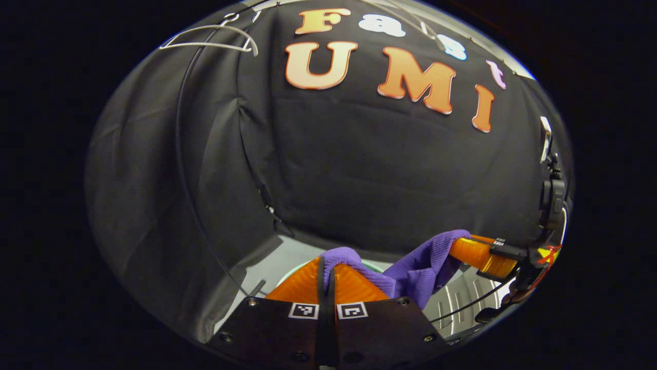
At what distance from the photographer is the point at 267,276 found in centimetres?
71.2

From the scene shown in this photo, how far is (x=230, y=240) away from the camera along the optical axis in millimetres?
702

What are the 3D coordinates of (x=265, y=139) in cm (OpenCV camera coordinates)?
(-30.5, -27.3, 73.6)

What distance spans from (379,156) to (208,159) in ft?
2.40

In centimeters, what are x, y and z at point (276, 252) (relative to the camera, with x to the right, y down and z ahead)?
(-29.3, 42.5, 85.1)

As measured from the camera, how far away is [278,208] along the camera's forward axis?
0.93 metres

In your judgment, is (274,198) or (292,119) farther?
(274,198)

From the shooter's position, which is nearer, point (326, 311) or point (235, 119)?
point (326, 311)

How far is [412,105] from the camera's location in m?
0.51

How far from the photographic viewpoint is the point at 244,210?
2.573ft

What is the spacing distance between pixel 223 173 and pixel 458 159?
1.07 meters

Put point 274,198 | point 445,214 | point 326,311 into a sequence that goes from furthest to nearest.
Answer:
point 274,198 → point 445,214 → point 326,311

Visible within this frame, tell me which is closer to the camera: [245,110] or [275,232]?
[245,110]

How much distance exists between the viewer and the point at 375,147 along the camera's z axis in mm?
626

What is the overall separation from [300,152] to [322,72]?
41.9 cm

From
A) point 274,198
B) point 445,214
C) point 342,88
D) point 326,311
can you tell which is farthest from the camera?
point 274,198

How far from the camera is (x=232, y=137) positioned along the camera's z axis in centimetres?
65.2

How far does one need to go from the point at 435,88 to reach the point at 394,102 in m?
0.22

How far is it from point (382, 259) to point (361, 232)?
0.896 feet

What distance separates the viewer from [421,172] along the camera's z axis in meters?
0.64

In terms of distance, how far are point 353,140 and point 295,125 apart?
0.852ft

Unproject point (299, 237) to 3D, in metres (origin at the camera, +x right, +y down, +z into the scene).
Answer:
(-0.169, 0.338, 0.940)

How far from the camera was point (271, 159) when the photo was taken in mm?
787
